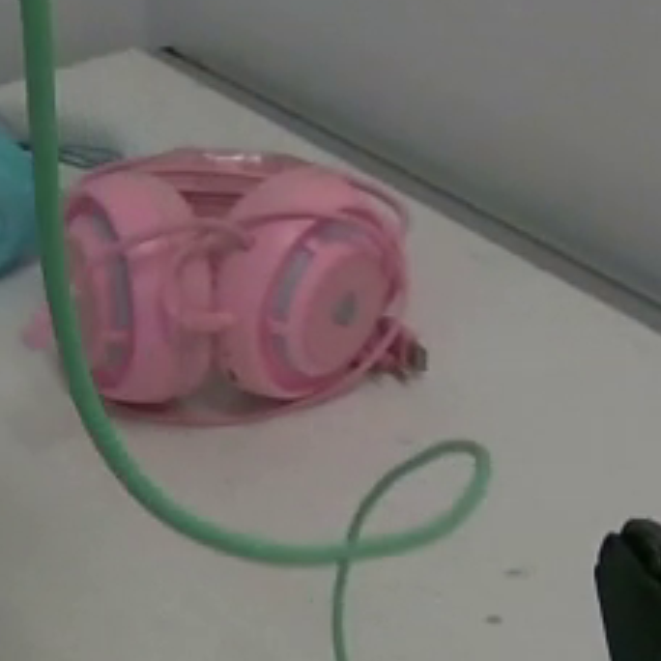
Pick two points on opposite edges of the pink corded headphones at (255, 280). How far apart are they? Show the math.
Real span ≈ 14.8 cm
Edges: (76, 303), (404, 261)
Apparent span = √((404 - 76)² + (303 - 261)²) = 331 px
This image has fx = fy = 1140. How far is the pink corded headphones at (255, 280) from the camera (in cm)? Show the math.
Depth = focal length × real span / apparent span = 1140 × 14.8 / 331 = 51.0 cm
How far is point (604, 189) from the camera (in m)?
0.672
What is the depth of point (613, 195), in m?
0.669
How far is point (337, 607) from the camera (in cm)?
43.6
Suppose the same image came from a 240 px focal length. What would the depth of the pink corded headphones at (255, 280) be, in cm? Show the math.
Depth = focal length × real span / apparent span = 240 × 14.8 / 331 = 10.7 cm
